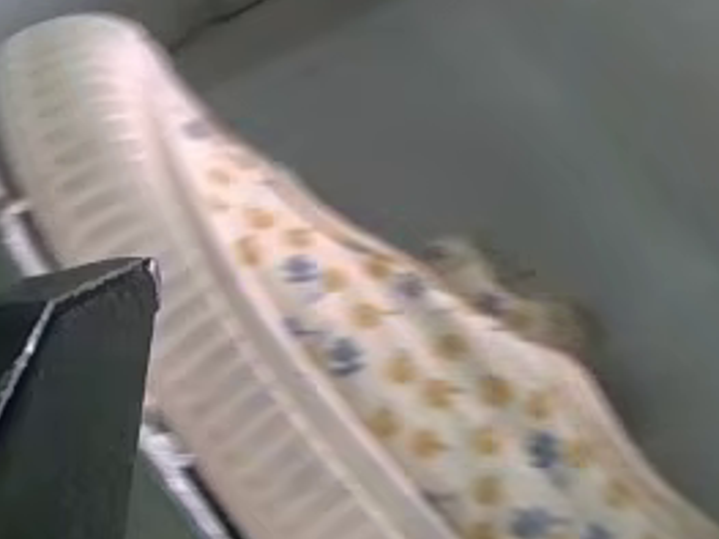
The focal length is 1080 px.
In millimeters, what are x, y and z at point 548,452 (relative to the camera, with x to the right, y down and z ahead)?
(33, 32, 190)

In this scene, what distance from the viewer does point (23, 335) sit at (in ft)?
0.243

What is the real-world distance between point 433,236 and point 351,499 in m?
0.092

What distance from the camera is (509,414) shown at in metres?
0.190

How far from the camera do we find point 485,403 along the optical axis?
18.9cm

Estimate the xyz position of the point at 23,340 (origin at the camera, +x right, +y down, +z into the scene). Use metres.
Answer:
(-0.023, 0.005, 0.074)

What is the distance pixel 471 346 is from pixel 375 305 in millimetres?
19

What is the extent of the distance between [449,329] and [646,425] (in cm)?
5.8

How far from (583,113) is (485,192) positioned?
31 millimetres

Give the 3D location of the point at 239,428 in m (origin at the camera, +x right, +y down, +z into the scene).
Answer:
(-0.018, 0.024, 0.169)

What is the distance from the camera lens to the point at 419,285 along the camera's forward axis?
197mm

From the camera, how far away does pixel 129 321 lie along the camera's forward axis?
0.317 feet

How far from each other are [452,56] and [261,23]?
4.8cm

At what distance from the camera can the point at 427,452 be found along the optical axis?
0.179 m

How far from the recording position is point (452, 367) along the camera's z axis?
19.0cm

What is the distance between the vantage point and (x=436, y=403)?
0.607 ft

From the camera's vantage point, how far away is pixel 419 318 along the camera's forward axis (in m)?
0.192
